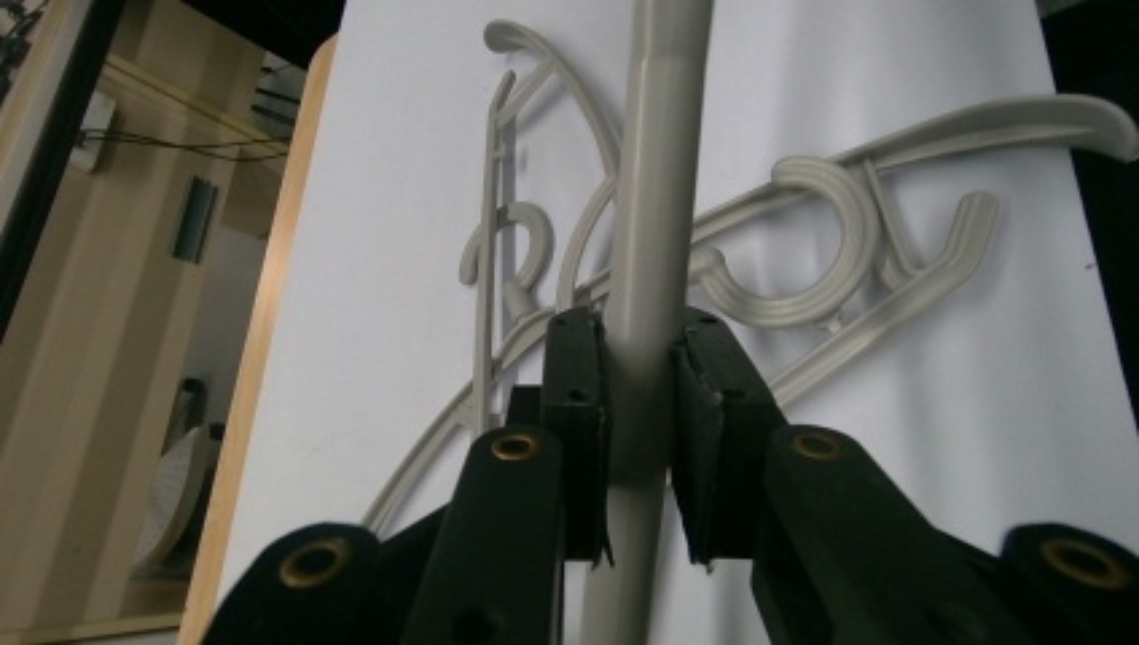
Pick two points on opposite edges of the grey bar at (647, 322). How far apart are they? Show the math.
Real span ≈ 1.2 cm
Edge pixels: (605, 318), (680, 325)
Span in the image = sqrt((680 - 605)^2 + (325 - 318)^2) = 75 px
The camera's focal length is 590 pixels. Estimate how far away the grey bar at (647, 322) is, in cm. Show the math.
Distance = focal length * real span / span in the image = 590 * 1.2 / 75 = 9.4 cm
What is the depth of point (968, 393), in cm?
18.0
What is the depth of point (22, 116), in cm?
98.0
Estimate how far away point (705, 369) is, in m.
0.085
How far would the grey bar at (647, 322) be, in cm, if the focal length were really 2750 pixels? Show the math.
Distance = focal length * real span / span in the image = 2750 * 1.2 / 75 = 44.0 cm
